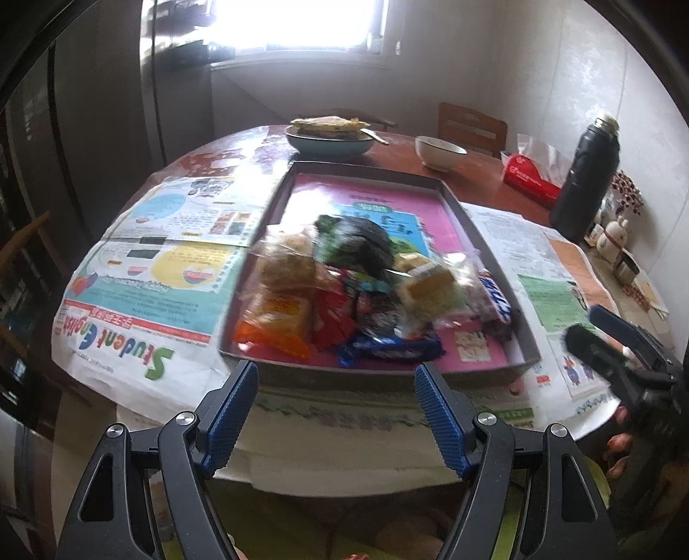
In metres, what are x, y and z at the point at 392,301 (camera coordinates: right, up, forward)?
(0.037, -0.004, 0.182)

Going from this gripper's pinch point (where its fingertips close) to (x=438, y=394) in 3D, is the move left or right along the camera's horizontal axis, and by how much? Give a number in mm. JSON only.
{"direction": "right", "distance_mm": 37}

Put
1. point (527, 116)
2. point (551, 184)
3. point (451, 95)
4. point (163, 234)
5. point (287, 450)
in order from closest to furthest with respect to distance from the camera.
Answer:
point (287, 450) < point (163, 234) < point (551, 184) < point (527, 116) < point (451, 95)

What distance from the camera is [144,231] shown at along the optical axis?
274mm

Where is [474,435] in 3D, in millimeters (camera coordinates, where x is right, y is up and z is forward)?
(42, -44, 67)

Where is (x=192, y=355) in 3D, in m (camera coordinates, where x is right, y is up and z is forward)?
(-0.112, -0.046, 0.177)

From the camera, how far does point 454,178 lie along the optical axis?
492 millimetres

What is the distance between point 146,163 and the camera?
0.621 metres

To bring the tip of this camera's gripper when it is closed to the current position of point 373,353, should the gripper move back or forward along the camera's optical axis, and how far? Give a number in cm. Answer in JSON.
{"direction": "forward", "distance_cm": 3.4}

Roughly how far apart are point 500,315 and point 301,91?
4.537ft

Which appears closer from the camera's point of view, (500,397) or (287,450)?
(287,450)

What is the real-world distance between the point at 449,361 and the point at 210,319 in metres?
0.193

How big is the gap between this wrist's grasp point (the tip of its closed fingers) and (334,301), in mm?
53

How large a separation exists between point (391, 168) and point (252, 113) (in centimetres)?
106.6

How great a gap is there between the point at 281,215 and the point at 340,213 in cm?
7.0

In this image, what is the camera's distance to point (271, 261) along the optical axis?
163 mm

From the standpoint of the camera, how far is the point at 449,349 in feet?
0.630

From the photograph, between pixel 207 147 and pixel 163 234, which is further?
pixel 207 147

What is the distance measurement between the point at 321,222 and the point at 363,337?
0.284 feet

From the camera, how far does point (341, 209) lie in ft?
1.026

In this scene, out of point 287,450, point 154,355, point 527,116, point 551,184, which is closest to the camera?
point 287,450

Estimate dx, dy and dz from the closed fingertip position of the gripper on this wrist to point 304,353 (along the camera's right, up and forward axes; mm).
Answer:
(-22, -2, 36)

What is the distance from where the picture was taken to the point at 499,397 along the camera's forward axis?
0.174 meters

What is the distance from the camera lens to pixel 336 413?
6.37 inches

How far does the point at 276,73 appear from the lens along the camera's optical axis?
945 mm

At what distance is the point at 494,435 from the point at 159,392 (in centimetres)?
20.0

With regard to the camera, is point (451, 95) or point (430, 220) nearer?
point (430, 220)
